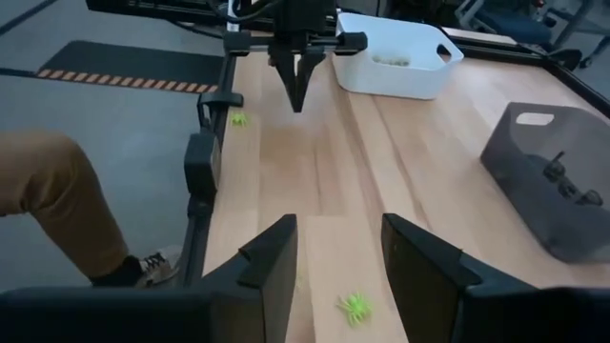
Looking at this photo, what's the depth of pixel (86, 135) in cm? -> 153.2 centimetres
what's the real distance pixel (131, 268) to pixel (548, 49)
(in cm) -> 313.0 centimetres
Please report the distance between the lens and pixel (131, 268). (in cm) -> 88.9 centimetres
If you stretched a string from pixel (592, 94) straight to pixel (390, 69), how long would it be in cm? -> 48.0 centimetres
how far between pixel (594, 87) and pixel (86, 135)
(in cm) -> 191.2 centimetres
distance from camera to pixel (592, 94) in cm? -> 63.2 centimetres
